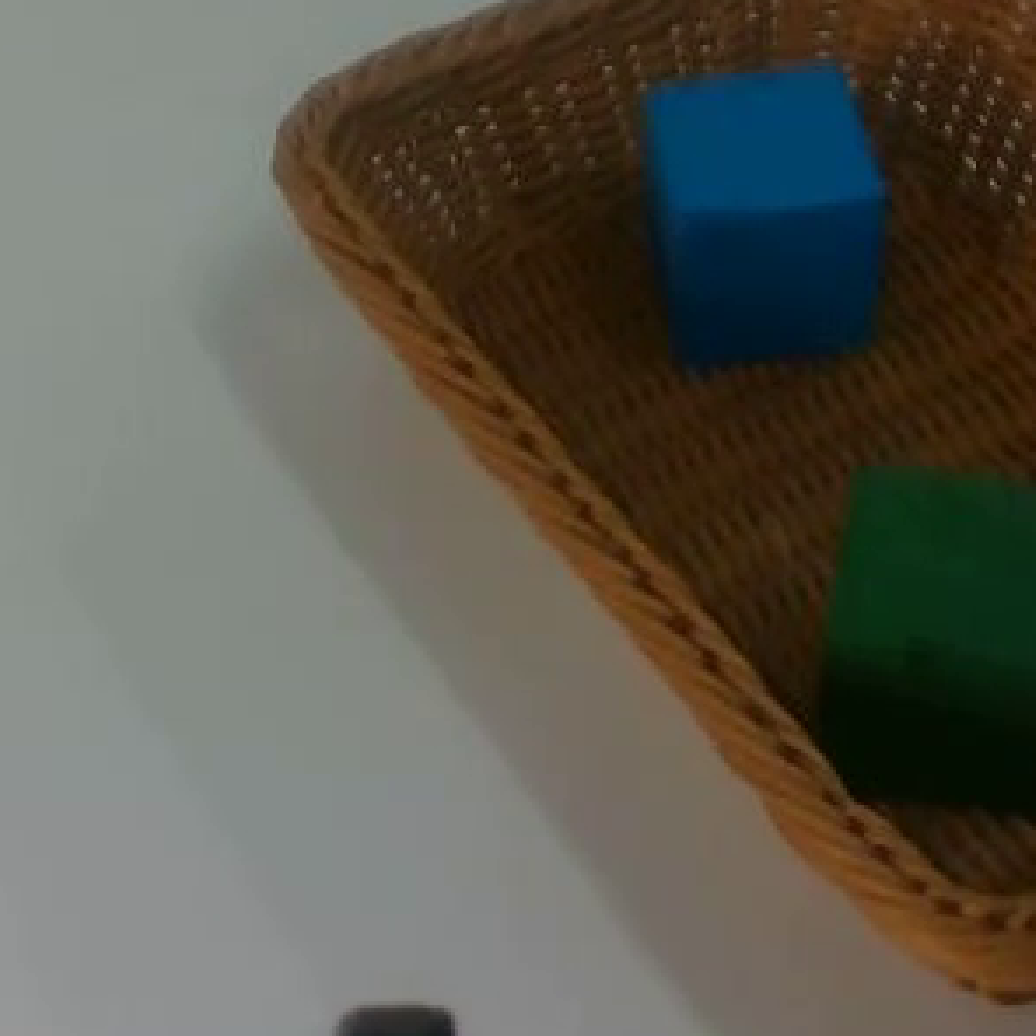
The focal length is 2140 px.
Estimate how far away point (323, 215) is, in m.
0.499
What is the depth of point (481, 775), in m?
0.472
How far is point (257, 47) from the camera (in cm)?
64.8
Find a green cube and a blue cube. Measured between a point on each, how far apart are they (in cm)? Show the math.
Green cube: pixel (964, 575), depth ≈ 42.4 cm
Blue cube: pixel (768, 204), depth ≈ 49.8 cm
Gap in the image plane ≈ 9.1 cm
Depth gap = 49.8 - 42.4 = 7.4 cm
Distance = √(gap in the image plane² + depth gap²) = √(9.1² + 7.4²) = 11.7 cm
